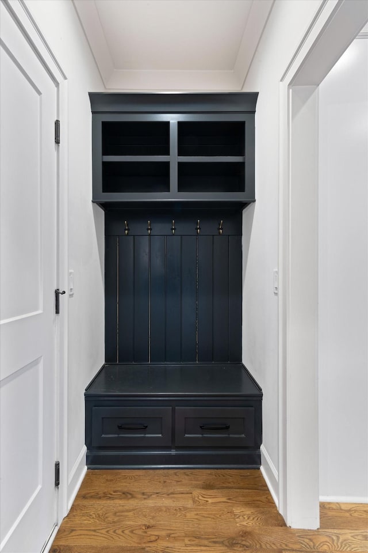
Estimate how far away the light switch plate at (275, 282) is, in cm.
161.2
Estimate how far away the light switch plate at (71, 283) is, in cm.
162.3
